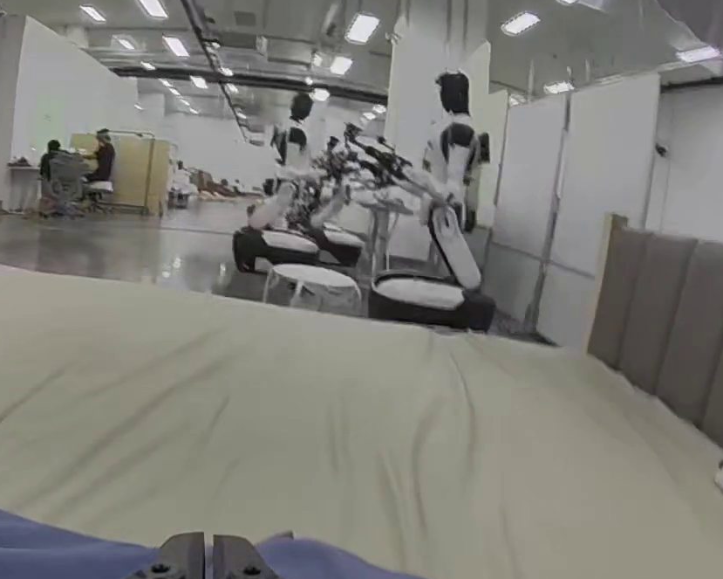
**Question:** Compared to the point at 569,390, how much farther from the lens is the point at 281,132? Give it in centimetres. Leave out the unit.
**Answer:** 304.3

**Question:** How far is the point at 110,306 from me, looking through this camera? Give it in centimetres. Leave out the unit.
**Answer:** 88.1

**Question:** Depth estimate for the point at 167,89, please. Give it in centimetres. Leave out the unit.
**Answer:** 750.2

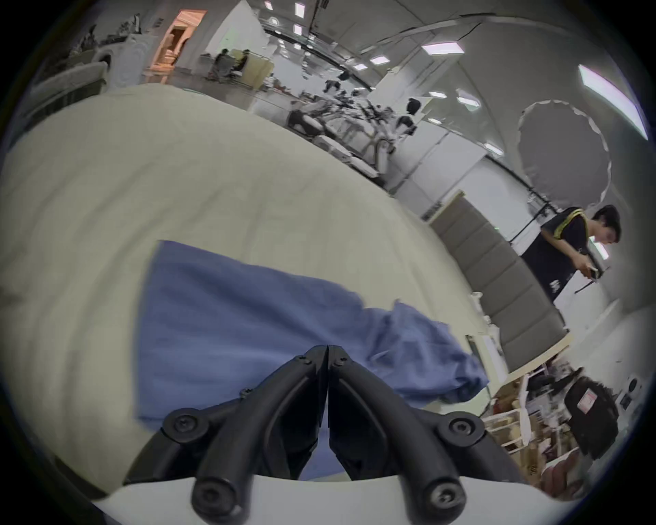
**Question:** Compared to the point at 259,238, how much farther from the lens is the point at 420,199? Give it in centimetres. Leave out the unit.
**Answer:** 260.7

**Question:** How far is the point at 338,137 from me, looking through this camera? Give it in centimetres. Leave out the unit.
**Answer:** 421.9

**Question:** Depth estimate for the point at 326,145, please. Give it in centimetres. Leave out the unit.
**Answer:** 133.6

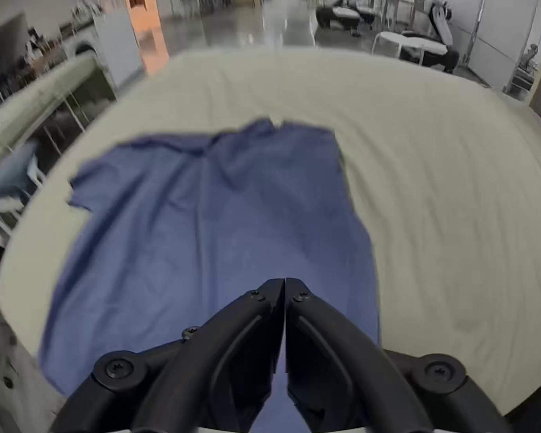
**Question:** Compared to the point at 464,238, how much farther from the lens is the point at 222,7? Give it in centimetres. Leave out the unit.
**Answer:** 407.0

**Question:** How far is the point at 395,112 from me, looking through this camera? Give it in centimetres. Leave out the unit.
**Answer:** 42.0

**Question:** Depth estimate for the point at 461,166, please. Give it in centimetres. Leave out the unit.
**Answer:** 32.1

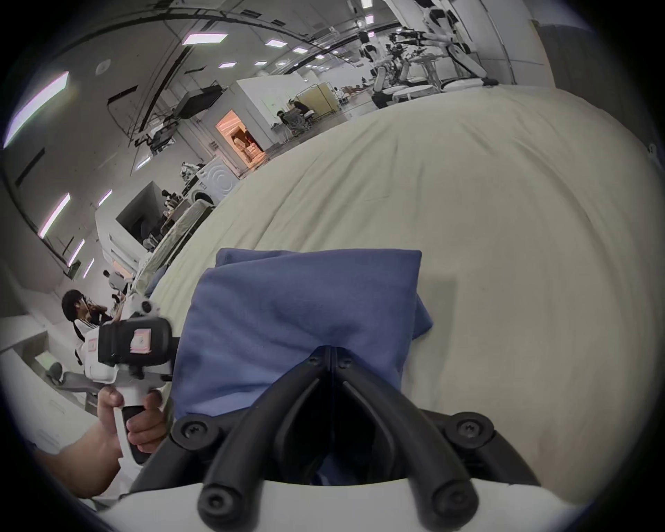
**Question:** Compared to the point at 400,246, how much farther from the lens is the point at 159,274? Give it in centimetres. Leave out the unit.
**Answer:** 86.0

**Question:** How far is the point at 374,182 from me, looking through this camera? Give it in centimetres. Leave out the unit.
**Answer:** 24.1

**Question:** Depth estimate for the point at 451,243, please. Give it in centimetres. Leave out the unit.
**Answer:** 13.1

